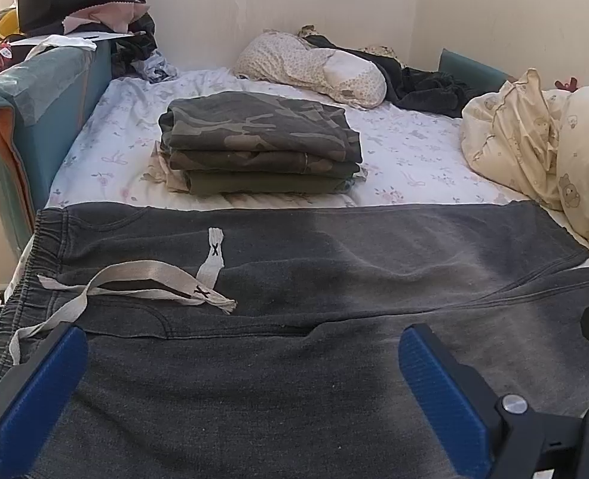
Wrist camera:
- farther from camera (the spot at (521, 140) vs the spot at (454, 97)): the spot at (454, 97)
- lens-to-spot at (211, 140) distance: 485 millimetres
- the teal bed rail at (31, 118) depth estimate: 358 millimetres
- the spot at (126, 46)-the spot at (245, 32) closer to camera: the spot at (126, 46)
- foreground pick, the spot at (167, 126) vs the spot at (137, 315): the spot at (137, 315)
- the spot at (137, 315)–the teal bed rail at (31, 118) distance: 286 millimetres
